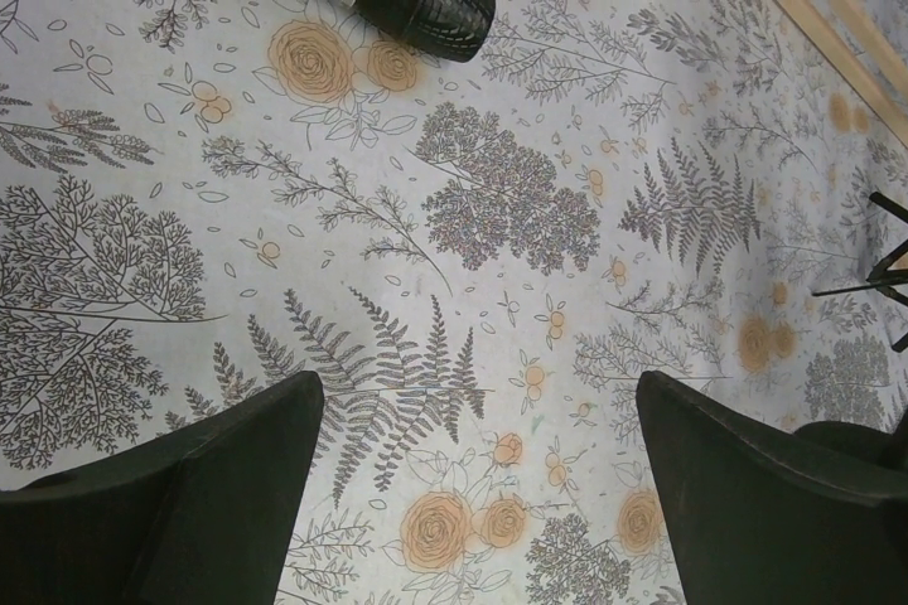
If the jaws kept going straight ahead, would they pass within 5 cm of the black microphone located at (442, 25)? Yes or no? yes
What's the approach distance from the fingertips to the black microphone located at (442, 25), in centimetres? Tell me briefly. Approximately 18.4 cm.
